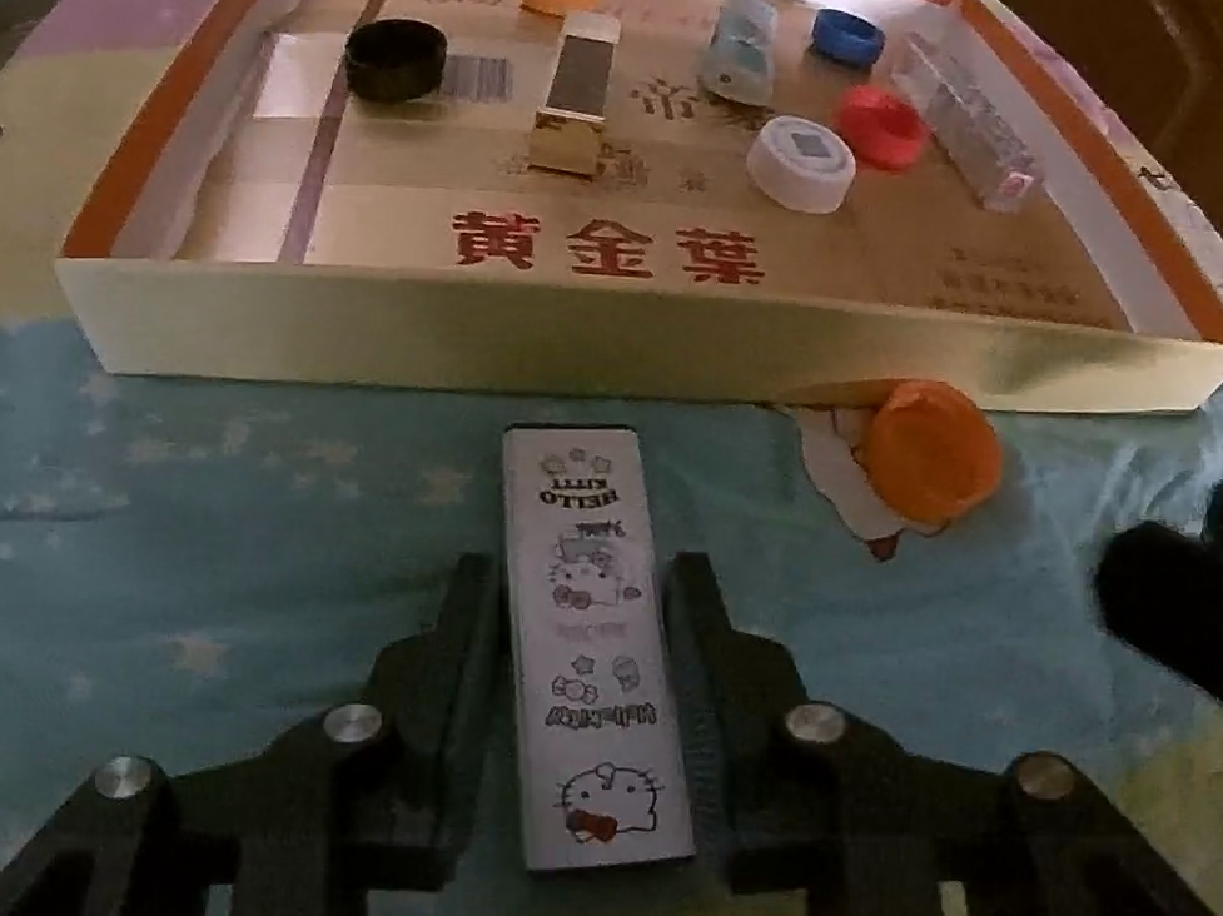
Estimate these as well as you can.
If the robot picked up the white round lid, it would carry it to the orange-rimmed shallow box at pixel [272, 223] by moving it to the left in the frame.
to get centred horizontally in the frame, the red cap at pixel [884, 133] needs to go left.
